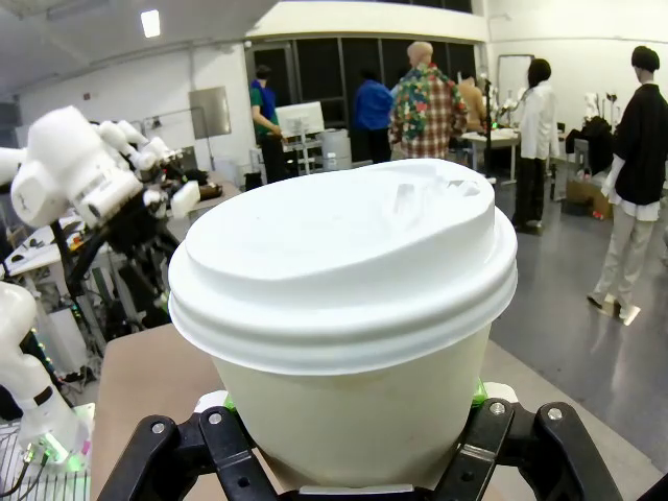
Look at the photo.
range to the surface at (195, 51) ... 5.28 meters
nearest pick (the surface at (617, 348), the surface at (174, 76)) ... the surface at (617, 348)
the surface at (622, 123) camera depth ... 1.61 meters
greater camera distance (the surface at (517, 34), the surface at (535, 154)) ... the surface at (517, 34)
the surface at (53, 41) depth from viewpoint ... 2.76 meters
